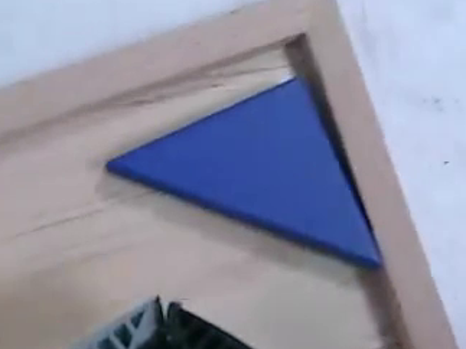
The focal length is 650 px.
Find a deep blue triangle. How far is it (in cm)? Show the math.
Location: (258, 172)
Edge pixels: (241, 221), (295, 76)
Size in the image = √((295 - 241)² + (221 - 76)²) = 155 px
True size ≈ 3.5 cm
Depth = focal length · true size / size in the image = 650 · 3.5 / 155 = 14.7 cm
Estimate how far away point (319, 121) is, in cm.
14.6
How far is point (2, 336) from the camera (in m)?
0.142
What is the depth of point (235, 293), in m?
0.148
